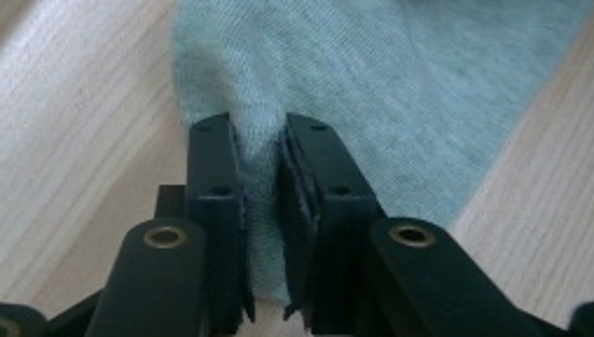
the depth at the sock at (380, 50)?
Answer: 0.102 m
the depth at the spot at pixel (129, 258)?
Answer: 0.066 m
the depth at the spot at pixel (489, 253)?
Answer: 0.127 m
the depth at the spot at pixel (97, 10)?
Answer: 0.110 m
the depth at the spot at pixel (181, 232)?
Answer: 0.071 m
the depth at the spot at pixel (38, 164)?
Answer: 0.103 m
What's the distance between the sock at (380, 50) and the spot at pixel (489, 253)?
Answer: 0.058 m
